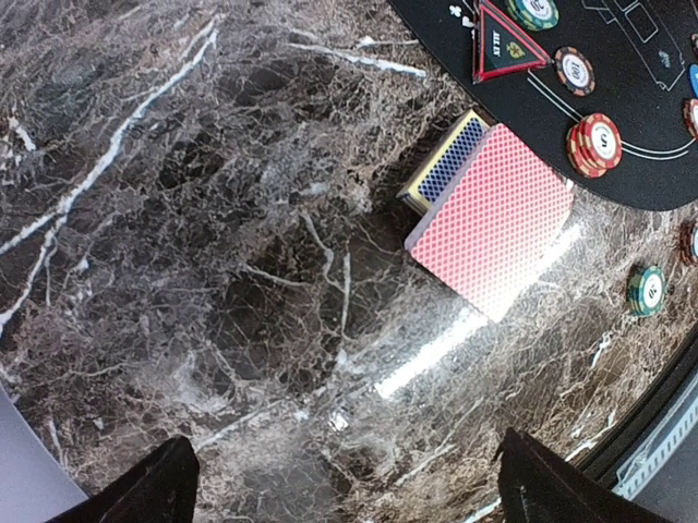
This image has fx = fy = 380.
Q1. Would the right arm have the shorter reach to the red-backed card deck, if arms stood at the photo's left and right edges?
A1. Yes

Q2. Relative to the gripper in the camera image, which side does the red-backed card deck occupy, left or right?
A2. Right

